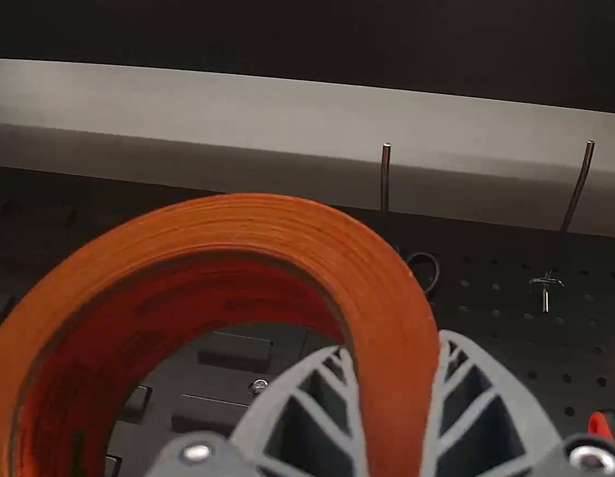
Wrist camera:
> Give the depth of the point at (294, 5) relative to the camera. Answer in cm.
54.4 centimeters.
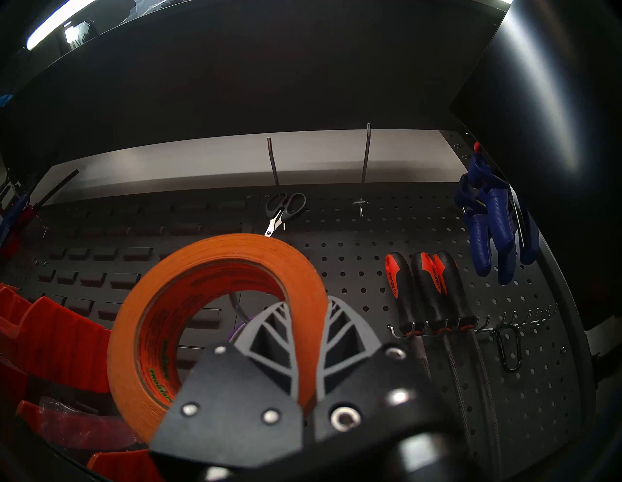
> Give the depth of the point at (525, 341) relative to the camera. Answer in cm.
24.6 centimeters.
